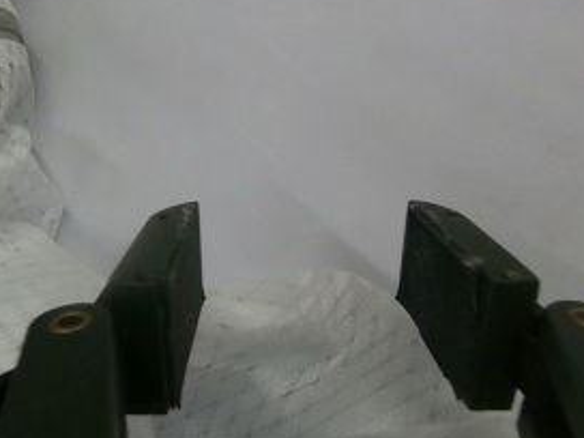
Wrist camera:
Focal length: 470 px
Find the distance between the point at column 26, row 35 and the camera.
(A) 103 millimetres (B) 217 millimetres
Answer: B
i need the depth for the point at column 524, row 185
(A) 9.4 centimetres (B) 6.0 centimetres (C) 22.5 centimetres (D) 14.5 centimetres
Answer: D
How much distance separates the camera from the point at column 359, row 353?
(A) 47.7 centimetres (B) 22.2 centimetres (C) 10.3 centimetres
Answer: C
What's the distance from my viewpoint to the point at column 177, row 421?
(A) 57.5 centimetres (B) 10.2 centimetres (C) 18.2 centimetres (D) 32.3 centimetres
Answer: B
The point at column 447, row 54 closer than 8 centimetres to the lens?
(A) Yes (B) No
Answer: B
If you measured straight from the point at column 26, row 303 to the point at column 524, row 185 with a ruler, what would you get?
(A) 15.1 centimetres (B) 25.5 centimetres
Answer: A
